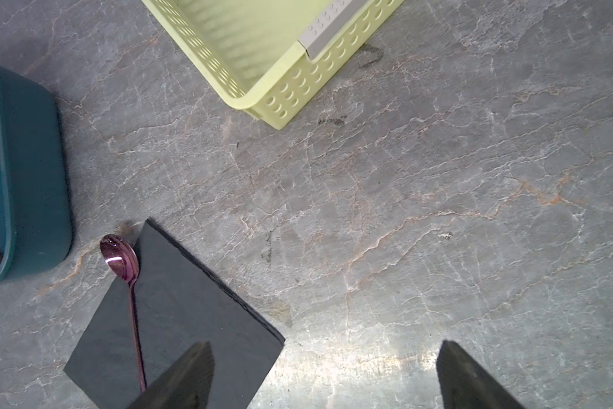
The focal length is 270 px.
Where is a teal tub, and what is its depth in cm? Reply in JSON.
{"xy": [29, 179], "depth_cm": 29.0}
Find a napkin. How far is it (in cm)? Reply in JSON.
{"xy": [184, 324], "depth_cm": 28.5}
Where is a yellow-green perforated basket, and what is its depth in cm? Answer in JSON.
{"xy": [284, 94], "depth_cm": 22.8}
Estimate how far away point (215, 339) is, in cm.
27.7
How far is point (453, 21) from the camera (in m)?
0.246
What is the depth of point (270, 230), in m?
0.273
